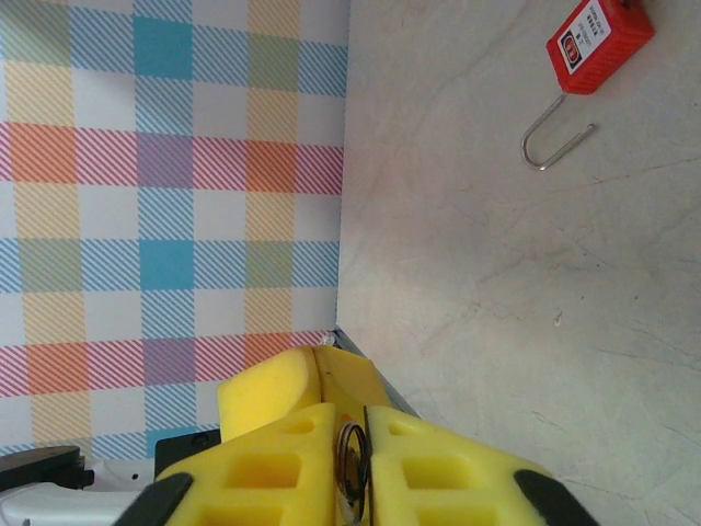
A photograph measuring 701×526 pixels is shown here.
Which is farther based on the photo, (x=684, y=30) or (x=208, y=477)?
(x=684, y=30)

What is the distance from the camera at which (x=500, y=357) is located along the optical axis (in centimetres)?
34.2

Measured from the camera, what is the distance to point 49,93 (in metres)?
0.642

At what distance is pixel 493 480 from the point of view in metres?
0.061

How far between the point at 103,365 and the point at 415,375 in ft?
1.810

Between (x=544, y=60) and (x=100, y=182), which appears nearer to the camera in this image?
(x=544, y=60)

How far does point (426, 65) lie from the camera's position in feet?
1.493

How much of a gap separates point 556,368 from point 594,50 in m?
0.193

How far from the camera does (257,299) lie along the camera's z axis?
789mm

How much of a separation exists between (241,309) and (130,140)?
13.19 inches

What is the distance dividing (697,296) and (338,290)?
59.9cm

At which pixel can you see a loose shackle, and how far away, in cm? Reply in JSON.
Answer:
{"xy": [525, 139], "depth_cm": 31.1}

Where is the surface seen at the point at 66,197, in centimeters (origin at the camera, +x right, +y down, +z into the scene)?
(-43.9, -10.5, 67.2)

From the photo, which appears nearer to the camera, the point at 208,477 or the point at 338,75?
the point at 208,477

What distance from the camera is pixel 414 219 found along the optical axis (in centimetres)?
48.7

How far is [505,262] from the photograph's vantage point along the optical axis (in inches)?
13.18

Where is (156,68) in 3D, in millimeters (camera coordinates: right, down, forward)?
(-301, -312, 680)

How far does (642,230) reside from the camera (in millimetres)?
227
